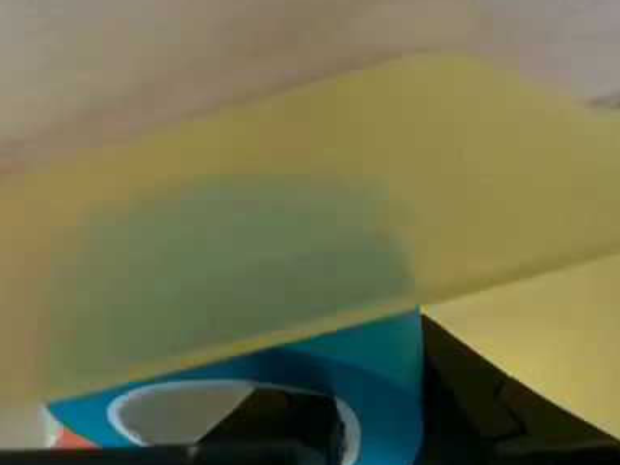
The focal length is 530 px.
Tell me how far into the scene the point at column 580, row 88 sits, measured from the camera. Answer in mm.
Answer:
107 mm or so.
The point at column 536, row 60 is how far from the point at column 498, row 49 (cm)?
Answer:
Straight line: 0.8 cm.
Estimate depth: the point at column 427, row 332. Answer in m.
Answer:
0.092 m, roughly.
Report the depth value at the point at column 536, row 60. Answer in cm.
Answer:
The point at column 536, row 60 sits about 10.3 cm away.
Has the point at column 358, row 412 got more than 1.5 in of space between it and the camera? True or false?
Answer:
True
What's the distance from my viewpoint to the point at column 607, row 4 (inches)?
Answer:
Maybe 3.8 in.
